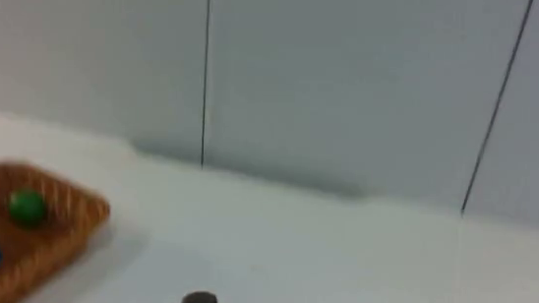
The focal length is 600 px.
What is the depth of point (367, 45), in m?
0.780
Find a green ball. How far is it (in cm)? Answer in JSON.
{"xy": [27, 204], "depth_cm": 73.5}
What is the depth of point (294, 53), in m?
0.817
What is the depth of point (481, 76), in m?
0.756
